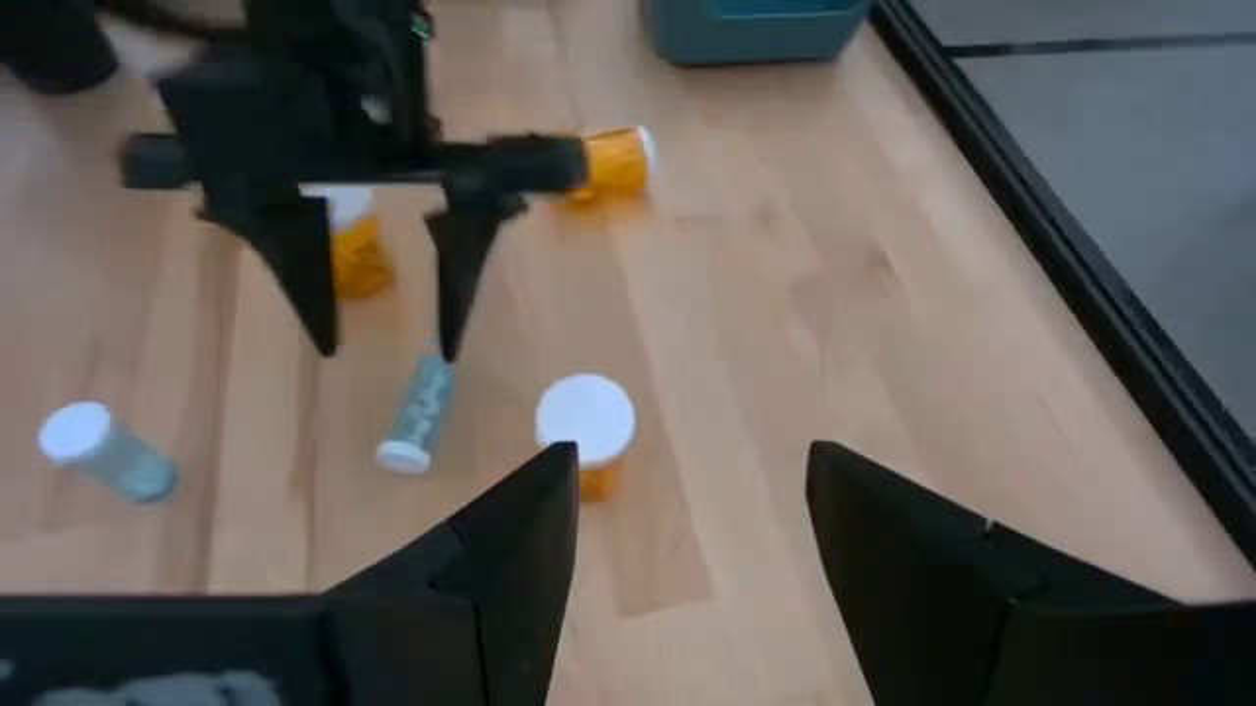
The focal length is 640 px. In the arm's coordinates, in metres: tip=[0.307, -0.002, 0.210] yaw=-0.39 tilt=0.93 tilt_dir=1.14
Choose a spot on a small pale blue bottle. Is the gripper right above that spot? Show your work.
Small pale blue bottle: pixel (89, 444)
Going straight down, the gripper lands at: (624, 651)
Offset right in the picture ≈ -0.231 m
Offset up in the picture ≈ 0.066 m
Picture right, in the arm's axes = (cos(yaw), sin(yaw)) = (cos(-0.39), sin(-0.39)) = (0.925, -0.380)
Picture up, in the arm's axes = (-sin(yaw), cos(yaw)) = (0.380, 0.925)
Move = offset right × picture right + offset up × picture up = -0.231 × (0.925, -0.380) + 0.066 × (0.380, 0.925) = (-0.189, 0.149) m
Target = tip + move = (0.307, -0.002) + (-0.189, 0.149) = (0.118, 0.147) m
Length of the move = √((-0.189)² + 0.149²) = 0.241 m
Lined up (within 0.02 m)? 0.241 ≥ 0.02, so no
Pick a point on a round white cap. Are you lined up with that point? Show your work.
Round white cap: pixel (585, 414)
Going straight down, the gripper lands at: (624, 651)
Offset right in the picture ≈ -0.023 m
Offset up in the picture ≈ 0.089 m
Picture right, in the arm's axes = (cos(yaw), sin(yaw)) = (cos(-0.39), sin(-0.39)) = (0.925, -0.380)
Picture up, in the arm's axes = (-sin(yaw), cos(yaw)) = (0.380, 0.925)
Move = offset right × picture right + offset up × picture up = -0.023 × (0.925, -0.380) + 0.089 × (0.380, 0.925) = (0.013, 0.091) m
Target = tip + move = (0.307, -0.002) + (0.013, 0.091) = (0.320, 0.089) m
Length of the move = √(0.013² + 0.091²) = 0.092 m
Lined up (within 0.02 m)? 0.092 ≥ 0.02, so no
